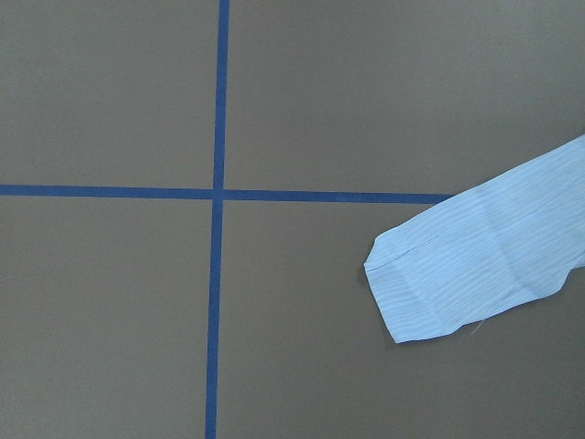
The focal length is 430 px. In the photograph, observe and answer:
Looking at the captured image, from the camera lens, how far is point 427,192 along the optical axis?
42.0cm

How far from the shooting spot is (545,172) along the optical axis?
16.88 inches

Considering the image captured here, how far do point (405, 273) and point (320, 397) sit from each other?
14.3 cm

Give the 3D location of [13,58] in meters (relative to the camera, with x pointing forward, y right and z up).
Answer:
(0.400, -0.265, 0.155)

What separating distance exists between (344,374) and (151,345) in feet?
0.597

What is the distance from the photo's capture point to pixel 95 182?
1.307 ft

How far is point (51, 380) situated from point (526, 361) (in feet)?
1.475

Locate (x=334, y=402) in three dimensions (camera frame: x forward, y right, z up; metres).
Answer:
(0.400, 0.039, -0.170)

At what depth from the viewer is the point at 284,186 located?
1.347 ft

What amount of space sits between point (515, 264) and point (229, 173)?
0.961 ft

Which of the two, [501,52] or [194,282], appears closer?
[194,282]

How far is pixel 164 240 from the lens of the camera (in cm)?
39.9

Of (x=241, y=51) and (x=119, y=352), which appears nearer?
(x=119, y=352)

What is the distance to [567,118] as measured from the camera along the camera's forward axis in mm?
436

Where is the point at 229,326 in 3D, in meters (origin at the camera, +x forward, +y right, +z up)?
(0.398, -0.059, -0.097)

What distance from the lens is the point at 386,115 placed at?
422mm

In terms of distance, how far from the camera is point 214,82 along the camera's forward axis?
16.24 inches

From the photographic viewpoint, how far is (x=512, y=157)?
0.429 metres

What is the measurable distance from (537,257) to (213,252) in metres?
0.318

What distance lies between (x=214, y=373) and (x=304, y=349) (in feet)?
0.285
